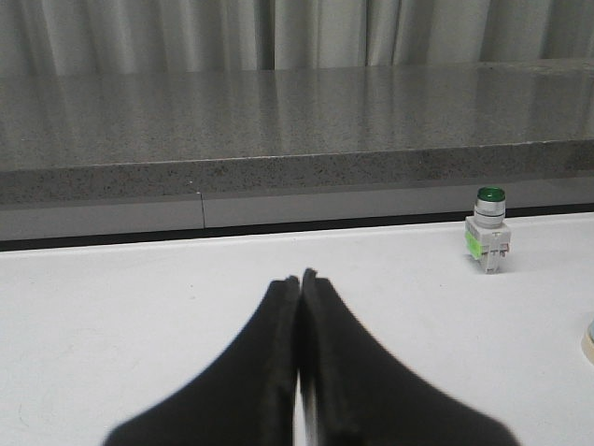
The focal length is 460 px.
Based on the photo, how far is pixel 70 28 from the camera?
1.009 metres

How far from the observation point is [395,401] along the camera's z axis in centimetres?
6.7

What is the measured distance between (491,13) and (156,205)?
3.202 ft

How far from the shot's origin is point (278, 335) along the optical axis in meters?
0.092

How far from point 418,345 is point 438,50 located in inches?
37.70

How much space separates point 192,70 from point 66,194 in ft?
2.132

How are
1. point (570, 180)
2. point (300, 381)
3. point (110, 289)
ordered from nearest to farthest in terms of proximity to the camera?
point (300, 381) → point (110, 289) → point (570, 180)

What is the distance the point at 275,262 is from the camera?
0.483m

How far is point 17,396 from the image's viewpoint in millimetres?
332

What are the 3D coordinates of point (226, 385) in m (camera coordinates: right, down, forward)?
(-0.011, 0.025, 0.072)

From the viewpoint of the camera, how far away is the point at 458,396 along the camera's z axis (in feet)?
1.063

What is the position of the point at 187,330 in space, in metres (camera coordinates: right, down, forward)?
(-0.092, 0.090, 0.392)

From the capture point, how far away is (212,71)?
105.4 cm

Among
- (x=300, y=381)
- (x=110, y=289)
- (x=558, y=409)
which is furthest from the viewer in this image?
(x=110, y=289)

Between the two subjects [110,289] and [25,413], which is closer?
[25,413]

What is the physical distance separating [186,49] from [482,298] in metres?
0.880

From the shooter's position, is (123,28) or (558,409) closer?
(558,409)

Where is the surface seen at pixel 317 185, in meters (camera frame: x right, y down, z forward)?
(0.023, -0.042, 0.513)

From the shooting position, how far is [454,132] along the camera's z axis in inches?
22.06

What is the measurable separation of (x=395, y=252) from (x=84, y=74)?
902 millimetres

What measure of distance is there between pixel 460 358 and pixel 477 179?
24.5 cm

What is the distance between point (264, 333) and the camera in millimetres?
93
